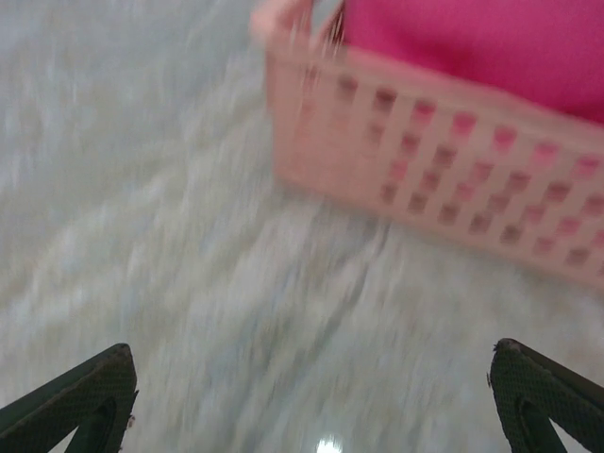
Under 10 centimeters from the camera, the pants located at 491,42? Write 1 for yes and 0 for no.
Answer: 0
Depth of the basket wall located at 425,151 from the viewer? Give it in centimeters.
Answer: 15.6 centimeters
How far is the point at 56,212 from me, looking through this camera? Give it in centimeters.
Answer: 17.5 centimeters
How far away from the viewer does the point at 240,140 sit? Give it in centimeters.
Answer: 22.0 centimeters
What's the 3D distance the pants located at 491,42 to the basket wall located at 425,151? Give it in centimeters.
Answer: 9.1 centimeters
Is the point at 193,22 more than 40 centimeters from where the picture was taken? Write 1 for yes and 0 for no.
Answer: 0
